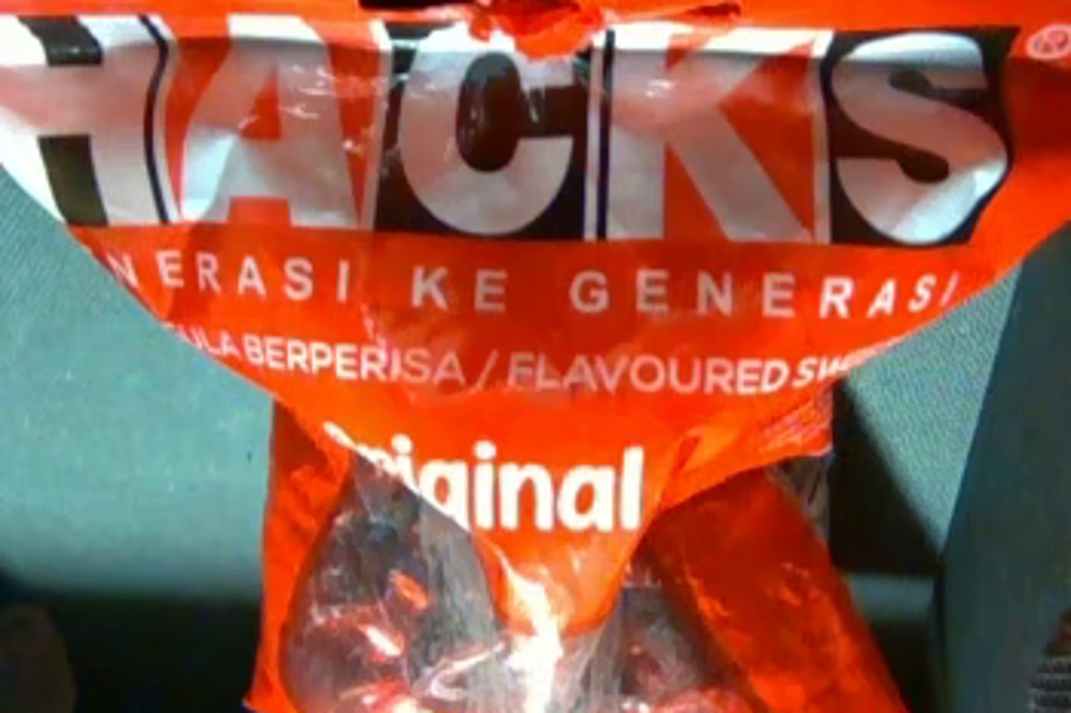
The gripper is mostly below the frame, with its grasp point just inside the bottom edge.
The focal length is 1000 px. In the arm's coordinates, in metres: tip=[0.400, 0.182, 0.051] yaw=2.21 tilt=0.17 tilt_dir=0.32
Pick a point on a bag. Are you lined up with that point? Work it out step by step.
Bag: pixel (540, 157)
Spot straight below the gripper: (551, 608)
Error right in the image ≈ -0.001 m
Error up in the image ≈ 0.047 m
Image right, in the arm's axes = (cos(yaw), sin(yaw)) = (cos(2.21), sin(2.21)) = (-0.597, 0.803)
Image up, in the arm's axes = (-sin(yaw), cos(yaw)) = (-0.803, -0.597)
Move = error right × image right + error up × image up = -0.001 × (-0.597, 0.803) + 0.047 × (-0.803, -0.597) = (-0.037, -0.029) m
Goal = tip + move = (0.400, 0.182) + (-0.037, -0.029) = (0.363, 0.153) m
Distance to move = √((-0.037)² + (-0.029)²) = 0.047 m
Lined up (within 0.02 m)? 0.047 ≥ 0.02, so no
